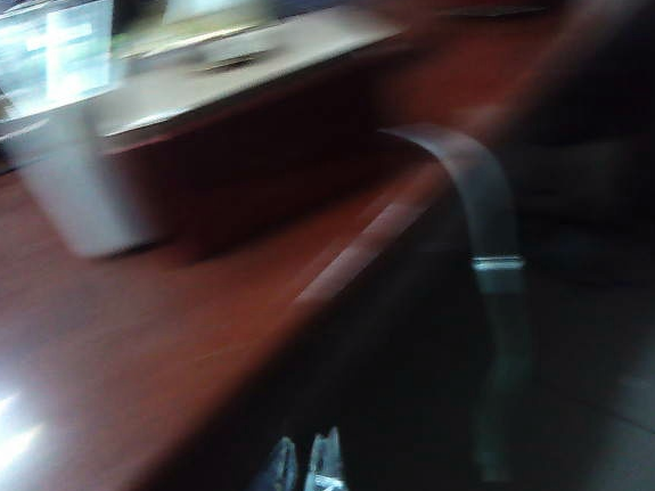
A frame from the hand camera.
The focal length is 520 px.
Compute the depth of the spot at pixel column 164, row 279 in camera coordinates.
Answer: Estimated at 315 mm.
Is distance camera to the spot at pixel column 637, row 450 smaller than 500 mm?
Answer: no
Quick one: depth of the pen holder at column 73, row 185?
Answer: Depth: 304 mm.
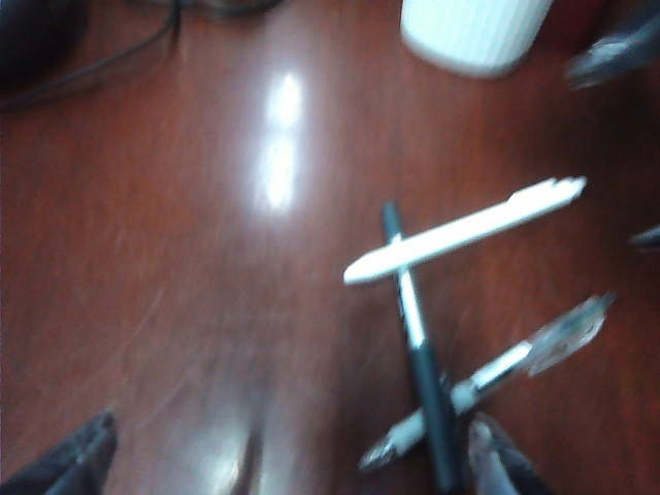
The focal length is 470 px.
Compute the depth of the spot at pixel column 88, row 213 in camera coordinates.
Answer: Estimated at 247 mm.
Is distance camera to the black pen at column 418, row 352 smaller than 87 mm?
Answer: no
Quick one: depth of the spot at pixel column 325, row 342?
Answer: Depth: 219 mm.
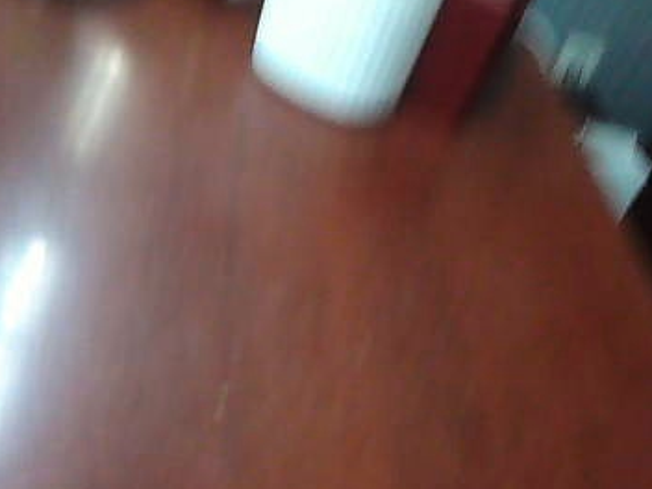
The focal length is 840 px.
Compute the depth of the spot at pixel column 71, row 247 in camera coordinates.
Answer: Estimated at 290 mm.
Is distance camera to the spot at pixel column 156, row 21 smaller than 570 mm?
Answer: yes
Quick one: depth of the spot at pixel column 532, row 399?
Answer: Depth: 307 mm.
